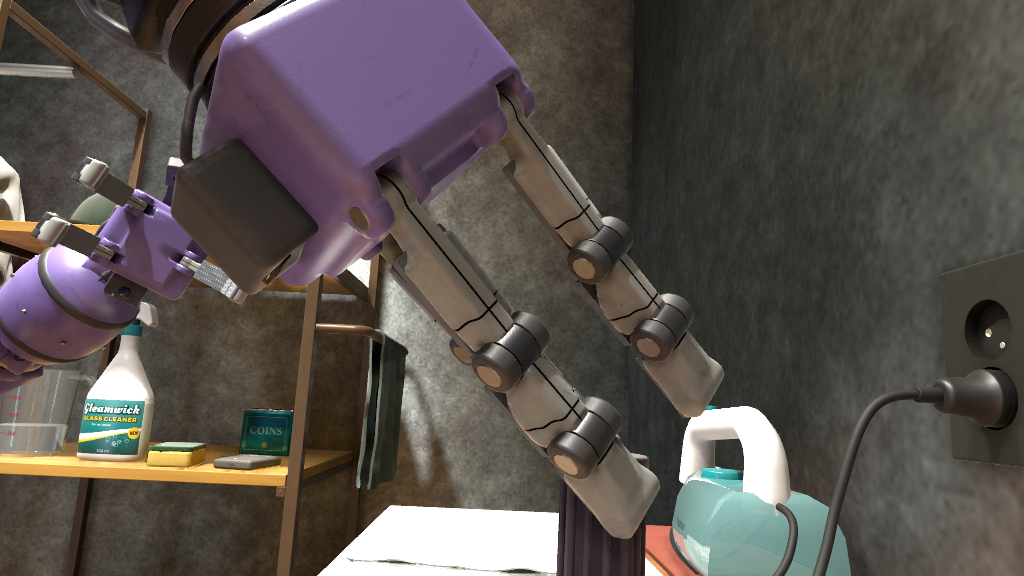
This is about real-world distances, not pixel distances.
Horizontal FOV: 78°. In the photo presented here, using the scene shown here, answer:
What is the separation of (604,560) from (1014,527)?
1.065ft

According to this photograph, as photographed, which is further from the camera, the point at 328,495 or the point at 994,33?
the point at 328,495

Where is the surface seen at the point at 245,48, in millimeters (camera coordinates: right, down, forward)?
(-67, -60, 160)

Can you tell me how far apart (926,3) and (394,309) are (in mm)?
1237

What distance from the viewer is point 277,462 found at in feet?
3.574

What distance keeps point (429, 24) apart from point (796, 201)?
1.970ft

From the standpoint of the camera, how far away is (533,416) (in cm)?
19.0

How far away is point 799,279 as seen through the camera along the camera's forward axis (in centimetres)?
67.4

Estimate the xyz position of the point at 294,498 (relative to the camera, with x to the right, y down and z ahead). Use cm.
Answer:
(-33.3, 32.3, 97.7)

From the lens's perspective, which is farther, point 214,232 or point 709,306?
point 709,306

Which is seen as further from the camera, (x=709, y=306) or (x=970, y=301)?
(x=709, y=306)

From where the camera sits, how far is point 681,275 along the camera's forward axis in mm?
1119

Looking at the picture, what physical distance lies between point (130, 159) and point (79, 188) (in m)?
0.139

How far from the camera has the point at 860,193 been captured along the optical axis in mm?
566

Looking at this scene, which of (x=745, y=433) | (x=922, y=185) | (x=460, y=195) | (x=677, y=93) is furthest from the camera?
(x=460, y=195)

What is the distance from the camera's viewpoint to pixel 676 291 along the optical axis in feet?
3.759

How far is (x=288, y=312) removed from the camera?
1.528 metres

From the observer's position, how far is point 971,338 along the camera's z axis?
1.358 feet

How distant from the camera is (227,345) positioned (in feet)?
4.954

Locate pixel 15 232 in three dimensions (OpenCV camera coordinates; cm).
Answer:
(-81.5, -9.1, 104.6)

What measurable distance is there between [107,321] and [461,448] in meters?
0.892

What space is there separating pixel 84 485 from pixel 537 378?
1.610 metres

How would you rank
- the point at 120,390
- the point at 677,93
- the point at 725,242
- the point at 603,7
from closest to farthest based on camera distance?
the point at 725,242, the point at 120,390, the point at 677,93, the point at 603,7
